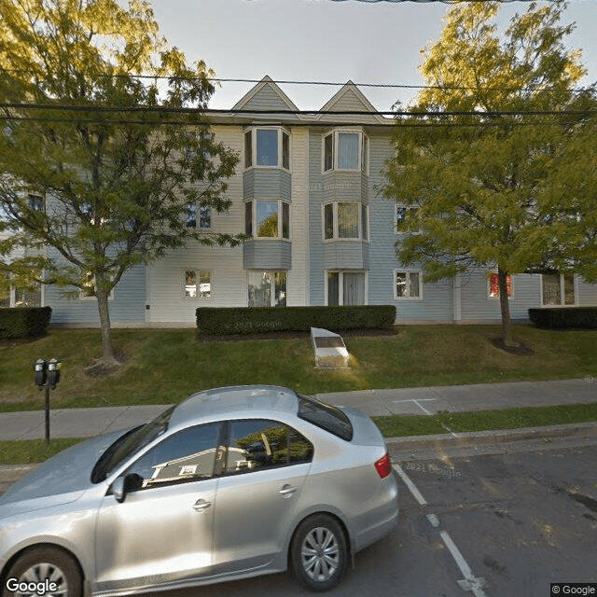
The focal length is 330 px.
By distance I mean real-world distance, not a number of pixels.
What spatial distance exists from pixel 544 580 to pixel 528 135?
9886 mm

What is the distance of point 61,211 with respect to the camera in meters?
13.7

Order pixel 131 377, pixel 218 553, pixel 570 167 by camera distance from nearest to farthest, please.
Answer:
1. pixel 218 553
2. pixel 570 167
3. pixel 131 377

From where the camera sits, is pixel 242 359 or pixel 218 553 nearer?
pixel 218 553

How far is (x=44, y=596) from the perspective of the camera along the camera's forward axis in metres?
2.50

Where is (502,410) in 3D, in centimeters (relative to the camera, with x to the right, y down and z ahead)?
(413, 228, 663)

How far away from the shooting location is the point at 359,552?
3176 millimetres

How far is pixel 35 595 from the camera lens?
2486mm

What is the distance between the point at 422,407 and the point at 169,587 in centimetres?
581

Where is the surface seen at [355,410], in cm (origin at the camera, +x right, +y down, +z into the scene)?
(72, 141, 411)

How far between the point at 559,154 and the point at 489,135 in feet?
6.01

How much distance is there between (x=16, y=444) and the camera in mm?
5543

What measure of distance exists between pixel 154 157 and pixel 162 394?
24.2 ft

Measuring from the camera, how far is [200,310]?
12.3m

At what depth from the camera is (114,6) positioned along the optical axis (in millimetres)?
8852

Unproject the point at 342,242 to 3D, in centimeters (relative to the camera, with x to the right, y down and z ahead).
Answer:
(206, -258, 1523)

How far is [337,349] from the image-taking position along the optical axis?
397 inches

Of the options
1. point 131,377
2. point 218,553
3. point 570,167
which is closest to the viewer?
point 218,553

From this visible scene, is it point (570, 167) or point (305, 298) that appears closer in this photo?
point (570, 167)

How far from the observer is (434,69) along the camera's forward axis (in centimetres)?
1080

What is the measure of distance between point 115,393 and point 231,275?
7.78 metres

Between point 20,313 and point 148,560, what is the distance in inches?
523

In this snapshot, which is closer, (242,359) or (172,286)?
(242,359)
